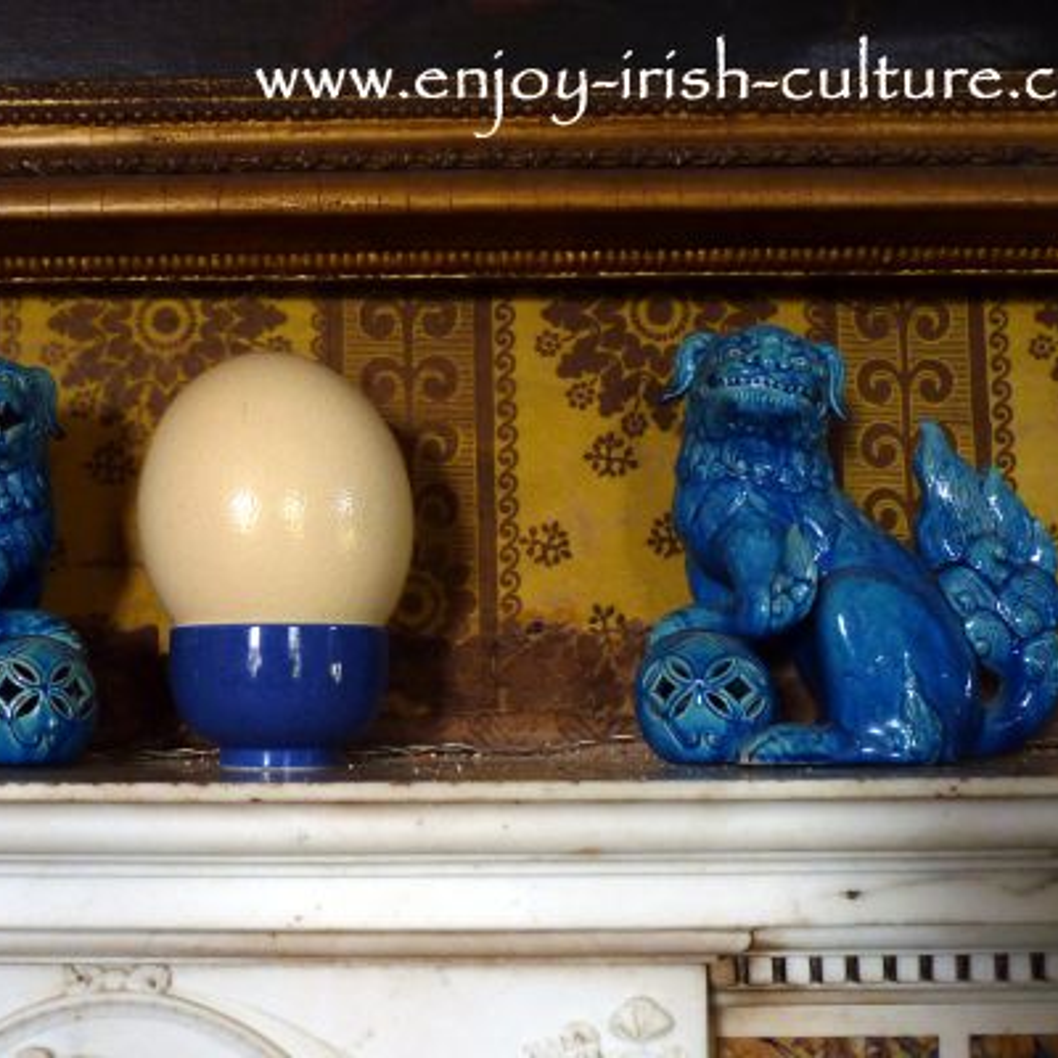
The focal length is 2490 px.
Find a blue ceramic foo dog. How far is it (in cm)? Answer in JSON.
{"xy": [839, 585], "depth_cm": 118.6}
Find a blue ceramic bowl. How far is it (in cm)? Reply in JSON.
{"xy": [279, 689], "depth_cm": 115.4}
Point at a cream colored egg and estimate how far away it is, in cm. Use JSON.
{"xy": [273, 498], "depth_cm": 115.1}
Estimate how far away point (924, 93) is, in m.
1.36
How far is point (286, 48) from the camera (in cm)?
138.4
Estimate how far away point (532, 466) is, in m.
1.41
